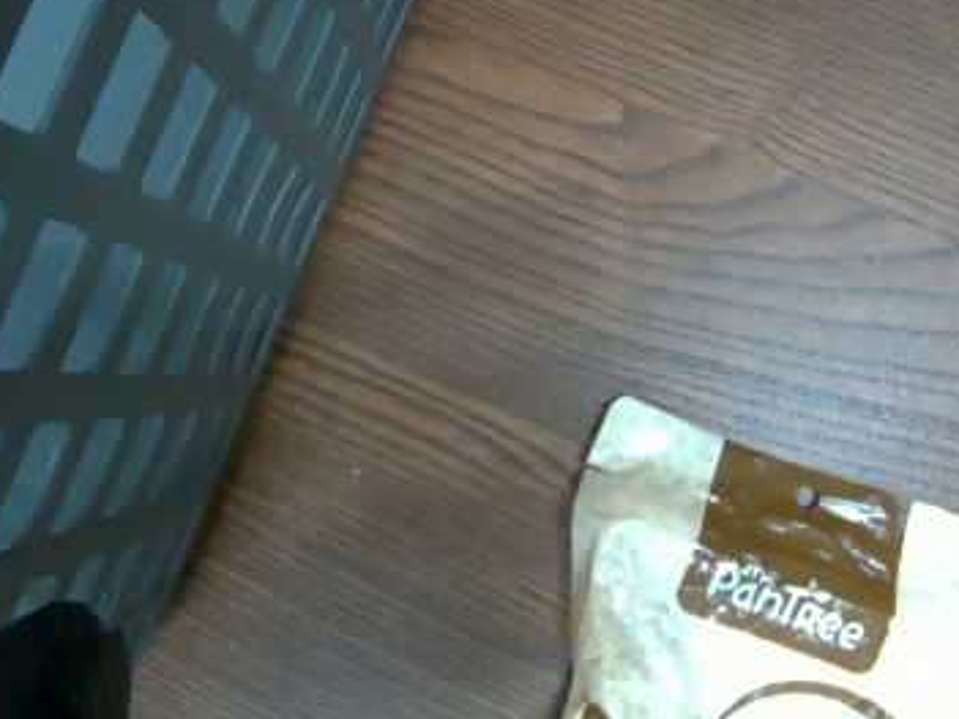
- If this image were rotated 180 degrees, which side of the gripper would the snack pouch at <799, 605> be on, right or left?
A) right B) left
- B
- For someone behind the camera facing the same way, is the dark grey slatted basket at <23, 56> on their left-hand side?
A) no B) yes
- B
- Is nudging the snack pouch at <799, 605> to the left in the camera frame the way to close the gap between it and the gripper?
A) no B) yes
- B
